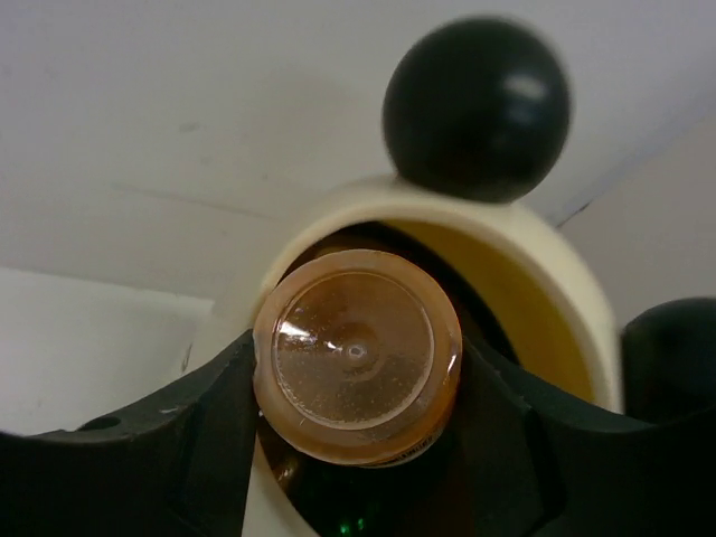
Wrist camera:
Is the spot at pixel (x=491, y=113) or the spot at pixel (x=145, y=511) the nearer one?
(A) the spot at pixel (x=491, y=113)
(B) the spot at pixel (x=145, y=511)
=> (B)
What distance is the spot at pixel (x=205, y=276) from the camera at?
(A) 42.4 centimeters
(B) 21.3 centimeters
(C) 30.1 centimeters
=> (A)
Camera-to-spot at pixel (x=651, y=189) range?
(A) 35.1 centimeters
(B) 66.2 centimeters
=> (A)
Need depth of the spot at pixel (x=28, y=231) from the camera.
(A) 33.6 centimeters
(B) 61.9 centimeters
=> (A)
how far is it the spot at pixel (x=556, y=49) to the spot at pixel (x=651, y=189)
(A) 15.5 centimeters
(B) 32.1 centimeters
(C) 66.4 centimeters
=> (A)
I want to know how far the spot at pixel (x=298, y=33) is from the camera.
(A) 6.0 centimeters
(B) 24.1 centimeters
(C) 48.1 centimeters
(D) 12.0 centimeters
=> (B)
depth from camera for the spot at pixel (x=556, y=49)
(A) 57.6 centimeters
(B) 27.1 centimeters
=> (B)
